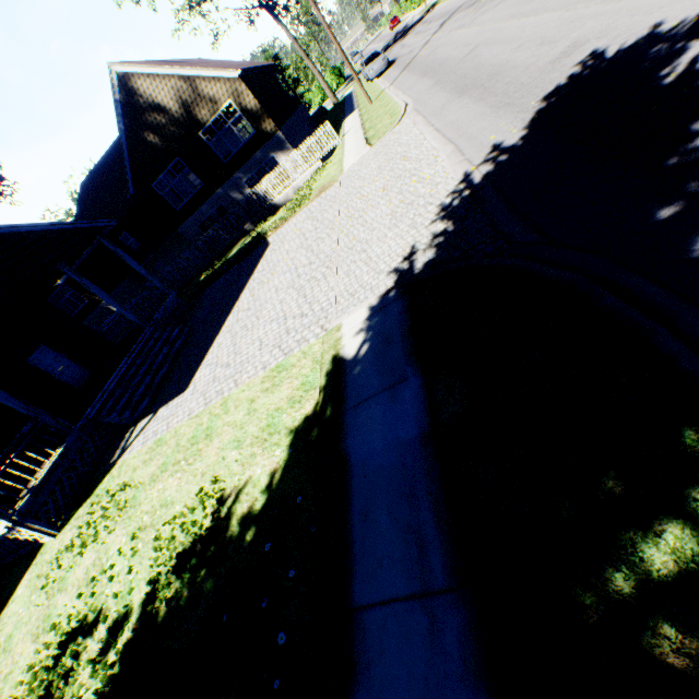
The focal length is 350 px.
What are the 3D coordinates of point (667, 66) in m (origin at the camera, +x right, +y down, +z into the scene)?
(4.67, -4.16, 5.13)

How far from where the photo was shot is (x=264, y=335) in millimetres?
8453

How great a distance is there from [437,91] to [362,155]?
353cm

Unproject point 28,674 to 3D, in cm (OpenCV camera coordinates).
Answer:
(-515, 522, 562)

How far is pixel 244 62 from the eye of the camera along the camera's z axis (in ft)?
93.0

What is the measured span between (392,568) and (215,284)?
15963 mm

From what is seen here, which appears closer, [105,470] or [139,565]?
[139,565]

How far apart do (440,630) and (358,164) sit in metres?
14.4

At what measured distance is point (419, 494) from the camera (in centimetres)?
323

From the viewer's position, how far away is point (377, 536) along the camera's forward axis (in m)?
3.23

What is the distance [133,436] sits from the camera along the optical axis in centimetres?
988

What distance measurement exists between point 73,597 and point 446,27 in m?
32.1

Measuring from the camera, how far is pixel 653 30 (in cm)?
605

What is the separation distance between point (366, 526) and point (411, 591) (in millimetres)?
716

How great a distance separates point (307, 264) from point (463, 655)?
894 cm

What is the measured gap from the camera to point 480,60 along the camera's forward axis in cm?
1207

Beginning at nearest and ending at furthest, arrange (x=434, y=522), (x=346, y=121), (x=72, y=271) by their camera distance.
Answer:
(x=434, y=522) → (x=72, y=271) → (x=346, y=121)

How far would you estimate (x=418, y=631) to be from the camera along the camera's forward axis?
256 centimetres

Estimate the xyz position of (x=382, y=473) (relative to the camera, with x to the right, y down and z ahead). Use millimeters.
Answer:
(347, 1291, 3641)

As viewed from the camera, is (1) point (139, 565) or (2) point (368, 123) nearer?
(1) point (139, 565)

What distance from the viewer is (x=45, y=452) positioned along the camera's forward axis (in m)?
11.2

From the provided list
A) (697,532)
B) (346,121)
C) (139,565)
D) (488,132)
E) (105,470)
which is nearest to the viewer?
(697,532)
